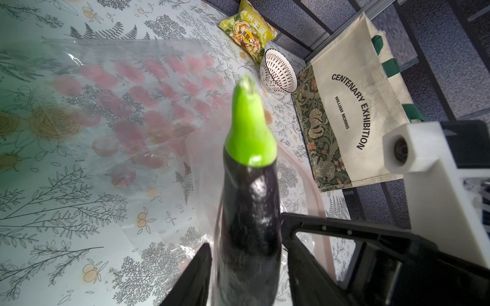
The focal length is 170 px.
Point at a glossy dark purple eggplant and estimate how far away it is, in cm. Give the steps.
Position in the image: (252, 201)
Edge pixels: (223, 191), (279, 192)
Span in pixels = √((279 - 223)² + (192 - 191)²) = 56 px
Physical span ≈ 2.4 cm
Depth = focal length × physical span / span in pixels = 170 × 2.4 / 56 = 7.3 cm
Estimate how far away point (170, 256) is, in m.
0.225
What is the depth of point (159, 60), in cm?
29.6
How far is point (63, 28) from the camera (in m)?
0.226
